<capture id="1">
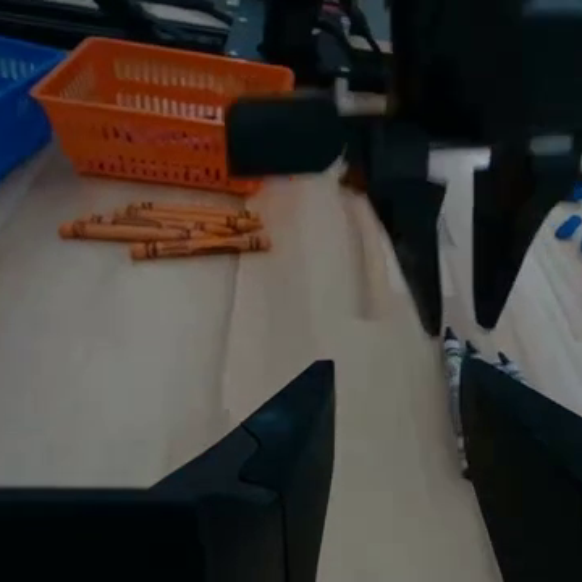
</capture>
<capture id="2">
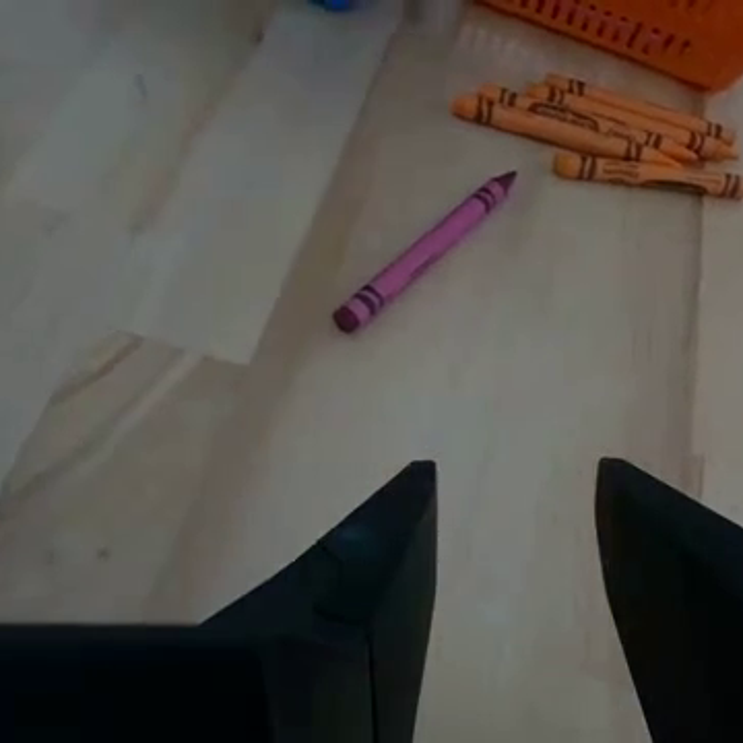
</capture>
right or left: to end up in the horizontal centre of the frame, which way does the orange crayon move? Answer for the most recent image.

Left.

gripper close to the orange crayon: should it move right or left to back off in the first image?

Right.

